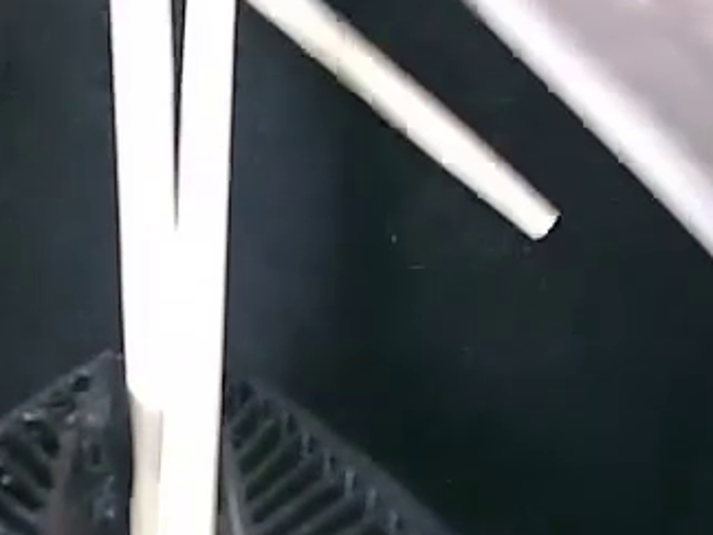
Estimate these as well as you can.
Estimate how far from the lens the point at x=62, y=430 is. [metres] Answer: 0.111 m
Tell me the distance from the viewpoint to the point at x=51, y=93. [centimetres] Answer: 15.8 cm
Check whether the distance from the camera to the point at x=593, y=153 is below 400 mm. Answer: Yes
